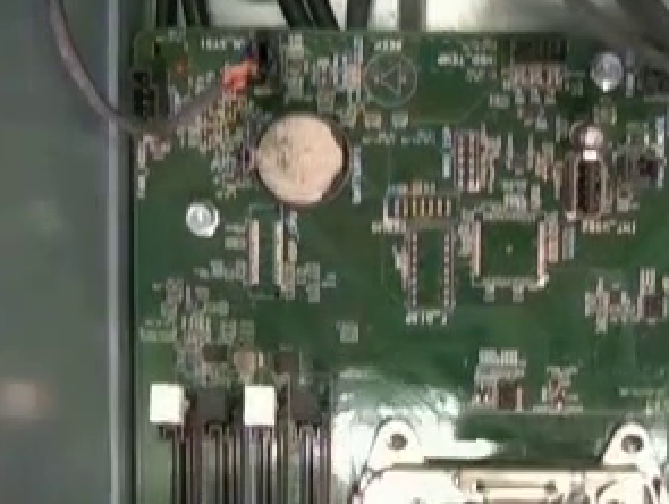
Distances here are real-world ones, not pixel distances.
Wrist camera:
A straight line from the point at [377, 330] to the point at [545, 350] would be 1.6 in long.
A straight line from the point at [384, 126] to the point at [400, 37] would be 0.8 in long.
A straight line from the point at [450, 375] to the point at [538, 1] would be 3.7 in long.
